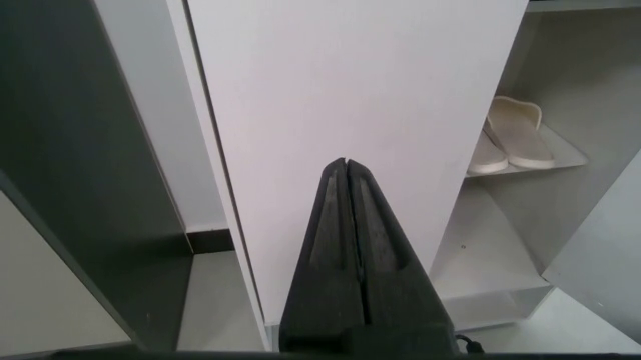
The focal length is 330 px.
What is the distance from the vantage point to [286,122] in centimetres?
27.7

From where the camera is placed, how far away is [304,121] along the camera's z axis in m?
0.278

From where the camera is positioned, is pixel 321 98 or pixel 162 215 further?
pixel 162 215

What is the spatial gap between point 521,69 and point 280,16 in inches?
21.28

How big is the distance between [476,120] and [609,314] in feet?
1.403

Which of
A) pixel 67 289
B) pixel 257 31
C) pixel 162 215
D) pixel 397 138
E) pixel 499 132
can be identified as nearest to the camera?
pixel 257 31

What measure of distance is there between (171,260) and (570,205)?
0.694 meters

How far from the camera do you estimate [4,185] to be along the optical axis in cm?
28.8

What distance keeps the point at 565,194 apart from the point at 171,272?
2.280 feet

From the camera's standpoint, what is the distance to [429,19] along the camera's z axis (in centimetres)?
23.7

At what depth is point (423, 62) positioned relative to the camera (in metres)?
0.258

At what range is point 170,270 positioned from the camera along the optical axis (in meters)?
0.622

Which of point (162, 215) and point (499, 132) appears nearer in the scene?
point (499, 132)

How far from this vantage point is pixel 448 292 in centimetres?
54.7

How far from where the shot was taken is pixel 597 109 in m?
0.443

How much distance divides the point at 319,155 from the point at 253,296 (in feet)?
0.821

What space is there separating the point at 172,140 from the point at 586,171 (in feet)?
2.157

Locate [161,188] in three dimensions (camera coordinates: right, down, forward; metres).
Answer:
(-0.299, 0.009, 0.612)

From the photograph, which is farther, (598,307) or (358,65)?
(598,307)

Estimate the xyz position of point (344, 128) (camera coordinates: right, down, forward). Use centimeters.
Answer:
(2.1, -4.9, 28.8)

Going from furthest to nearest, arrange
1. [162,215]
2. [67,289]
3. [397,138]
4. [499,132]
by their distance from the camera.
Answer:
[162,215] > [499,132] > [67,289] > [397,138]

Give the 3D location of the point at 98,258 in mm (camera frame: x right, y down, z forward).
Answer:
(-277, 93, 403)

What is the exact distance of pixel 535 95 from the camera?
0.554m
